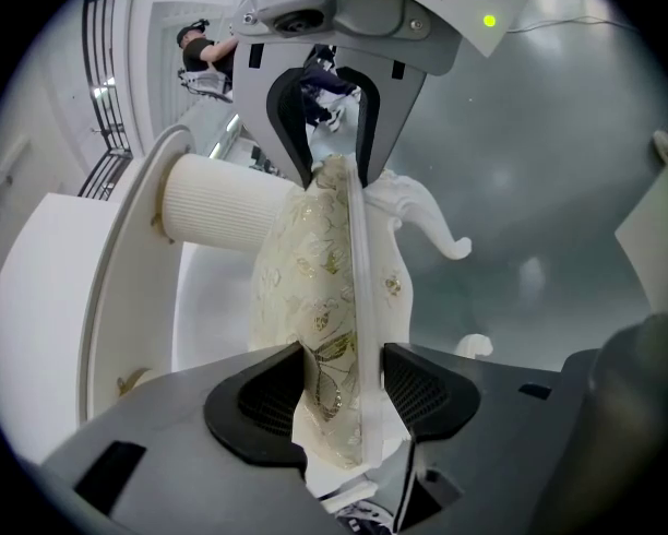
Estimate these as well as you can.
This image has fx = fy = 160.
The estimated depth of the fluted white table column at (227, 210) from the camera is 39 centimetres.
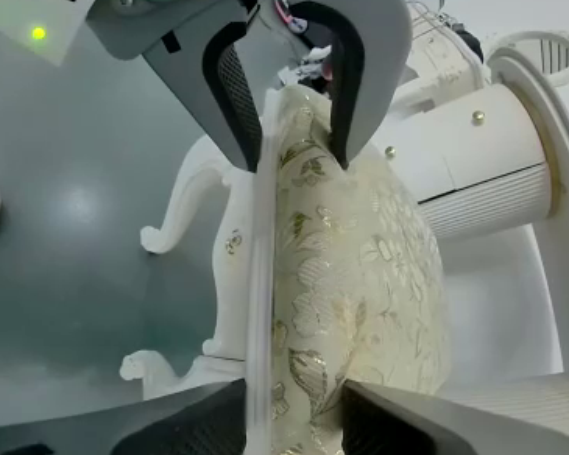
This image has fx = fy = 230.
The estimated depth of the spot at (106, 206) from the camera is 32 centimetres.
